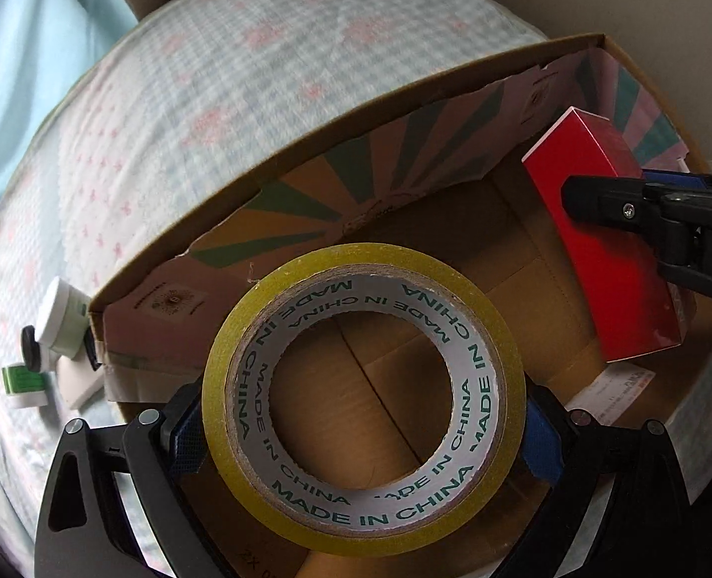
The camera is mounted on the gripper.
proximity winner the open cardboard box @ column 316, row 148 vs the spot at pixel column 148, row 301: the open cardboard box @ column 316, row 148
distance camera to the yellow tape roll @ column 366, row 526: 68 millimeters
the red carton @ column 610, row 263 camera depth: 97 millimeters
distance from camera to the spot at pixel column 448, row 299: 88 millimeters
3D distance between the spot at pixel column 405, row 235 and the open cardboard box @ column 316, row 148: 94 millimeters
